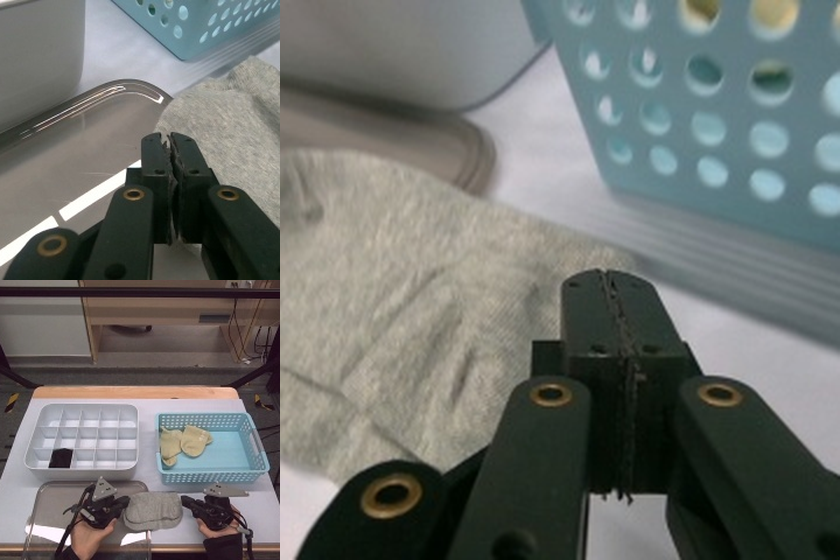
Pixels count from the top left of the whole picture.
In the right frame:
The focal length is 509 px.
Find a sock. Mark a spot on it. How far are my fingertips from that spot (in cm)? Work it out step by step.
Where the fingertips would meet: at (598, 310), depth ≈ 11.2 cm
Sock: at (355, 316), depth ≈ 15.5 cm
Ahead = object depth - fingertip depth = 15.5 - 11.2 = 4.3 cm
Right of the fingertips ≈ -7.1 cm
Down from the fingertips ≈ 0.5 cm
Straight-line distance = √(ahead² + right² + down²) = √(4.3² + (-7.1)² + 0.5²) = 8.3 cm
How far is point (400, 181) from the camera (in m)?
0.17
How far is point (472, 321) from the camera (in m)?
0.14
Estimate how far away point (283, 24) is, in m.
0.25
